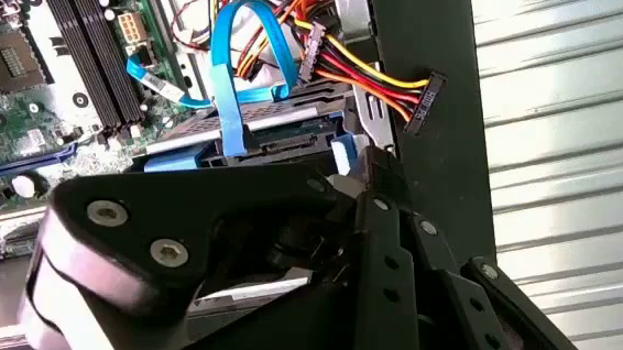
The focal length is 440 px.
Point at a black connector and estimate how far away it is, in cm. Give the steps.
Location: (438, 79)
Edges: (412, 133), (439, 74)
Span in pixels = √((439 − 412)² + (133 − 74)²) = 65 px
True span ≈ 2.3 cm
Depth = focal length × true span ÷ span in pixels = 440 × 2.3 ÷ 65 = 15.6 cm
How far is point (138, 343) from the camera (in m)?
0.068
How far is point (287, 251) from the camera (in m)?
0.111
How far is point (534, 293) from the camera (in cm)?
41.3
